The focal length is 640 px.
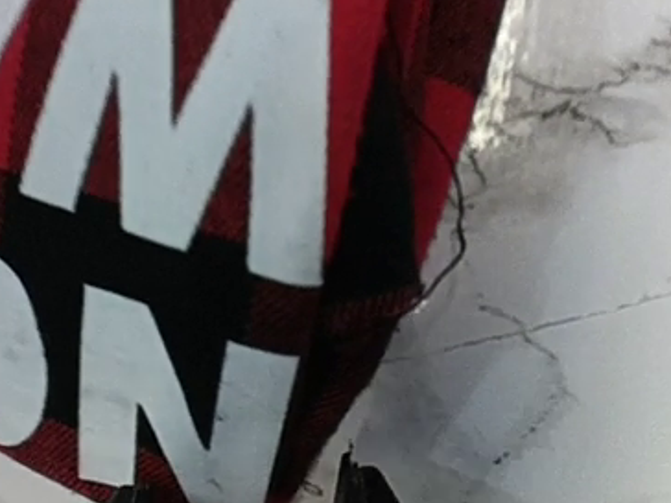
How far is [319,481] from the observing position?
0.114 metres

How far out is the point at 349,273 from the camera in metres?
0.080

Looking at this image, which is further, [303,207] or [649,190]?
[649,190]

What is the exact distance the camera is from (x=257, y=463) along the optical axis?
86 mm

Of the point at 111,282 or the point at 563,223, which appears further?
the point at 563,223

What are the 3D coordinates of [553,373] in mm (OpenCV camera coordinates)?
(38, 21, 104)

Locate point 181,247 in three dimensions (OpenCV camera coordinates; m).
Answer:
(-0.019, 0.000, 0.076)

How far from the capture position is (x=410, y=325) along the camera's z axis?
4.27 inches

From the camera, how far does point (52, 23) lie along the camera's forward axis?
72 mm

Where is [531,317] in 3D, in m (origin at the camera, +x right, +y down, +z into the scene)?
(0.033, 0.011, 0.104)

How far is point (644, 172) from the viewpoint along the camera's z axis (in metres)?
0.099

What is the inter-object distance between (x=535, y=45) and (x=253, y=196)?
0.194 feet

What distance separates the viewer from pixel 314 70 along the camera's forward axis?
69 mm

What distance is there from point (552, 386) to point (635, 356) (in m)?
0.015

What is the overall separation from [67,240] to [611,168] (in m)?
0.085

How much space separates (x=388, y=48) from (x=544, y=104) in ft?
0.138

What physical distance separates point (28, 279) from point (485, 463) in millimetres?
81

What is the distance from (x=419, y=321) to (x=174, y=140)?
0.055 metres

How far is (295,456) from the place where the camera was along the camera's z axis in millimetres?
87

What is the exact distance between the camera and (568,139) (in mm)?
101

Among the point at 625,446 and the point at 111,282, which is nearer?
the point at 111,282
